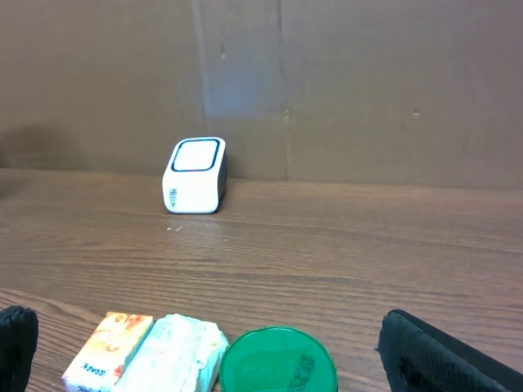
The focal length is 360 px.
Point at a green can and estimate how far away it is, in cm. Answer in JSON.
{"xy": [277, 362], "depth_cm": 20.5}
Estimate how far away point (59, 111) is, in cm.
81.4
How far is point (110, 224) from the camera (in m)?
0.576
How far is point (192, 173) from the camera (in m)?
0.554
